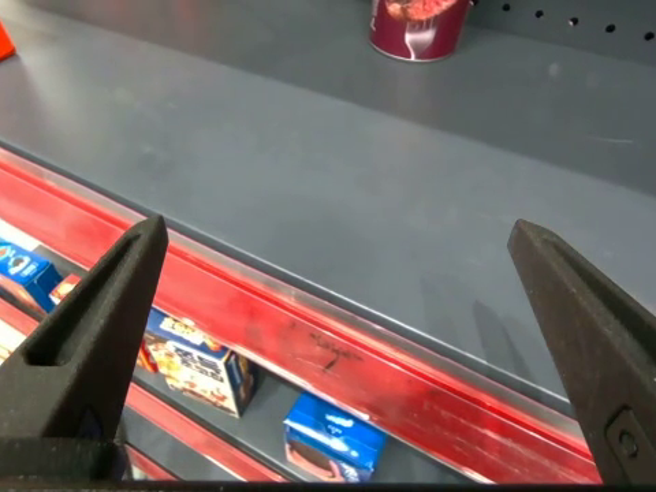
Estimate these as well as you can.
I'm wondering how far the surface at (651, 265) is from the grey shelf board @ (421, 178). (in cm) Roughly is fine.
Answer:
11
does the camera sit more than 10 cm from the grey shelf board @ (421, 178)
Answer:
yes
hey which is further back, the surface at (187, 168) or the surface at (500, 268)
Answer:
surface at (187, 168)
Estimate depth: the surface at (187, 204). (in cm) Roughly is fine.
Answer:
21
Camera-to-surface at (233, 227) range in cm? Roughly is fine.
Answer:
21
What's the straight distance from the surface at (122, 127) over to the surface at (161, 205) in cm? Roughly is fine.
Answer:
7
Please report the distance between the lens and the surface at (122, 127). (in cm) Roughly is fine.
Answer:
25
How far is the surface at (161, 205) from where the picture was taken in cm? Roughly is fine.
Answer:
21
